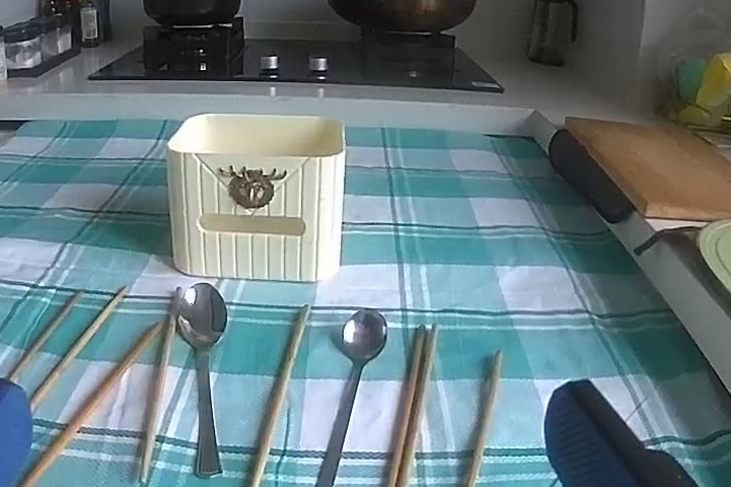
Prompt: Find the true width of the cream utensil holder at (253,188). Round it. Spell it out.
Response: sixteen centimetres

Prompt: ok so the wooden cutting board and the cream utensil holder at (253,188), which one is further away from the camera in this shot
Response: the wooden cutting board

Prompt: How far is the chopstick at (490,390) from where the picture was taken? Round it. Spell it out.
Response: forty-four centimetres

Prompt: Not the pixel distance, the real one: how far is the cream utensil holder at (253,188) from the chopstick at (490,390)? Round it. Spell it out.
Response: twenty-six centimetres

